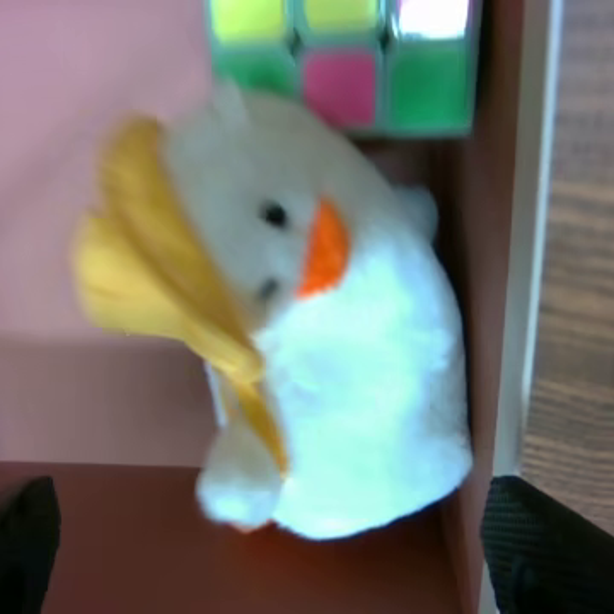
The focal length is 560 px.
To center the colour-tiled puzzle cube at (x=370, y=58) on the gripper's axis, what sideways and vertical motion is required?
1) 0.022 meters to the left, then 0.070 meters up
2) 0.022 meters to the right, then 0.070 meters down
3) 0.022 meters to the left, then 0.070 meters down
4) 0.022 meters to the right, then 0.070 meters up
4)
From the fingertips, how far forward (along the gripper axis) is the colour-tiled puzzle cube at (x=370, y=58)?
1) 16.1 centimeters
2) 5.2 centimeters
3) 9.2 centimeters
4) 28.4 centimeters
2)
